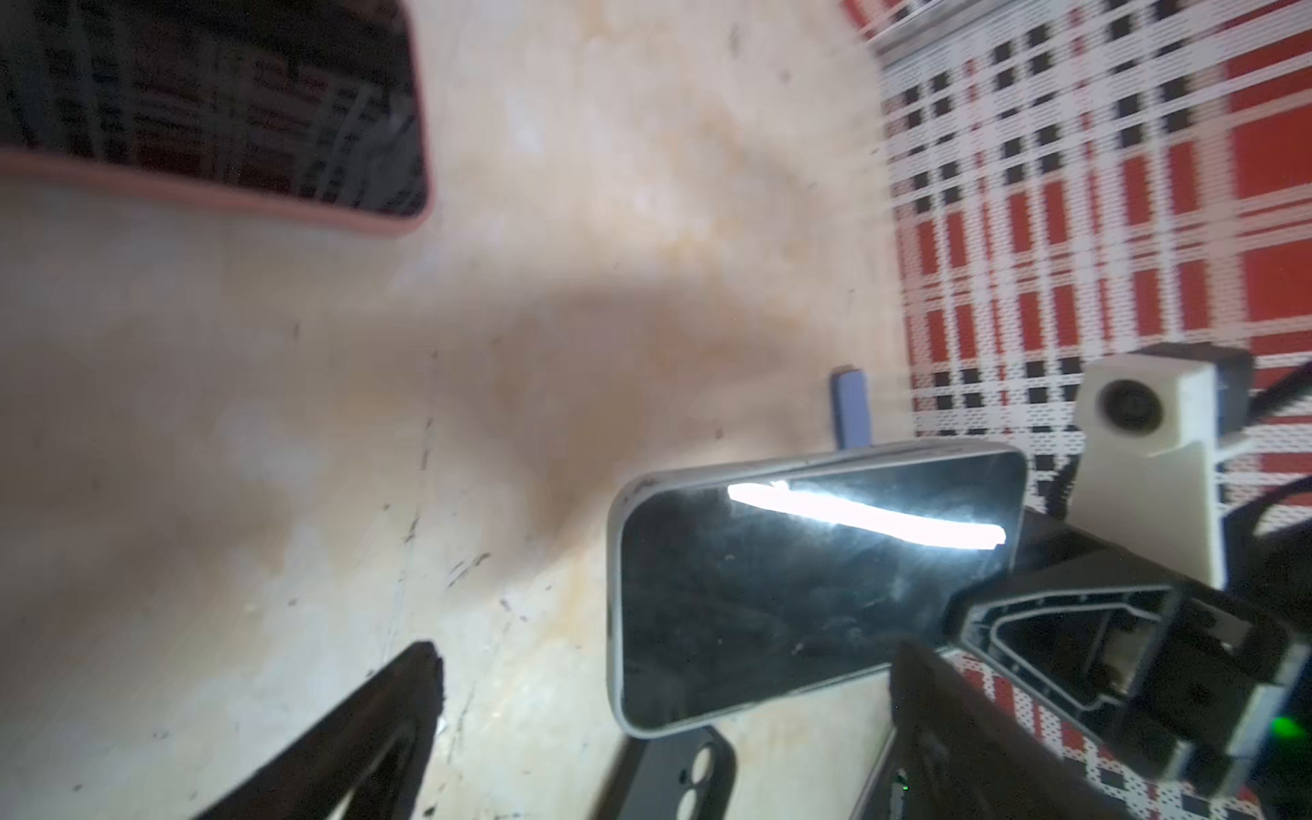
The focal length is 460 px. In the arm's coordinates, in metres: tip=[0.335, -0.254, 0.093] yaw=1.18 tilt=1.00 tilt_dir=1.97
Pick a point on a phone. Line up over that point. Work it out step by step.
Phone: at (776, 570)
Where the gripper would land: (463, 607)
Error right in the picture ≈ 0.052 m
Error up in the picture ≈ 0.013 m
Picture right, in the arm's axes = (cos(yaw), sin(yaw)) = (cos(1.18), sin(1.18)) = (0.381, 0.925)
Picture up, in the arm's axes = (-sin(yaw), cos(yaw)) = (-0.925, 0.381)
Move = error right · picture right + error up · picture up = 0.052 · (0.381, 0.925) + 0.013 · (-0.925, 0.381) = (0.008, 0.053) m
Goal = tip + move = (0.335, -0.254) + (0.008, 0.053) = (0.343, -0.201) m
Length of the move = √(0.008² + 0.053²) = 0.054 m
Lined up before moving (within 0.02 m)? 0.054 ≥ 0.02, so no
